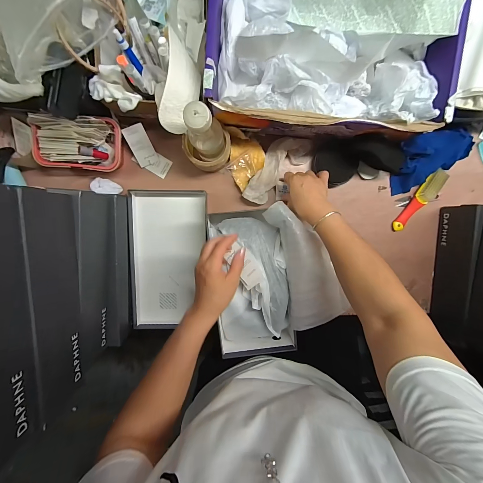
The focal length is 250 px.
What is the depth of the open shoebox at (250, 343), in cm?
51.8
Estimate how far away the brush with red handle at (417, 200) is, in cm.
55.7
